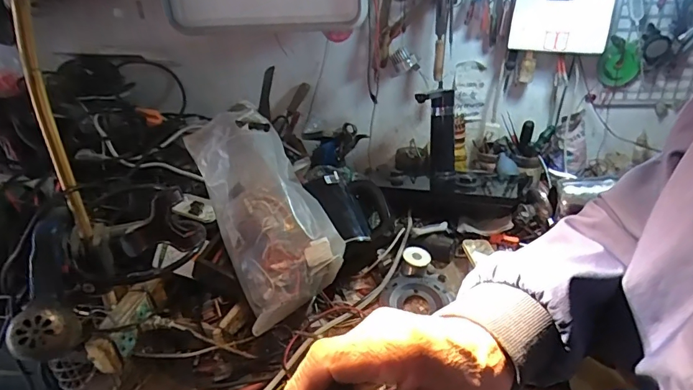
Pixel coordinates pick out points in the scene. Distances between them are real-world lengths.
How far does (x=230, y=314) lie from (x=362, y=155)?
588 mm

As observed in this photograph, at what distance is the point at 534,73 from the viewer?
3.529 ft

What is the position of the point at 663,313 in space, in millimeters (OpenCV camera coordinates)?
(197, 73, 281)

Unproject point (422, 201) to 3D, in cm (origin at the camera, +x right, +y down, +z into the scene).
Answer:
(16.3, 1.4, 96.6)

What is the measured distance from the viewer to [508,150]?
43.38 inches

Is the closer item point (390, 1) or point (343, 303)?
point (343, 303)

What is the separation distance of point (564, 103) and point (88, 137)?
110.9cm

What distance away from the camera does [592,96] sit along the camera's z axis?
1085 millimetres

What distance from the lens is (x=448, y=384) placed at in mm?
233

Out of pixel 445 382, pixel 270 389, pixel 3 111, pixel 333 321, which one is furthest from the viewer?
pixel 3 111

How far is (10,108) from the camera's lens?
91.6 cm

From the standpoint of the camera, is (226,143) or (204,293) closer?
(226,143)

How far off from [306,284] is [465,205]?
408 millimetres

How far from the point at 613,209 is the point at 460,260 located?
0.51 metres

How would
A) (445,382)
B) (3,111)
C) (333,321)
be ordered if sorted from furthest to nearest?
(3,111), (333,321), (445,382)

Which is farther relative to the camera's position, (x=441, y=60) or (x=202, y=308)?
(x=441, y=60)

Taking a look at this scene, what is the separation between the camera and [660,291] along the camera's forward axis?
0.28 m

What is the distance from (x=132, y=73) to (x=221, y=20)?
12.71 inches

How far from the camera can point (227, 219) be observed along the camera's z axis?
67.4cm

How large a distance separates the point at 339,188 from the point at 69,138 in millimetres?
623

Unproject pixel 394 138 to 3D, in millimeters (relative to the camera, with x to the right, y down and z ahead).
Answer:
(131, -153, 1226)

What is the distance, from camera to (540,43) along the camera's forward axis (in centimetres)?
100.2

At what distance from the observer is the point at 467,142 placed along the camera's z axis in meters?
1.18
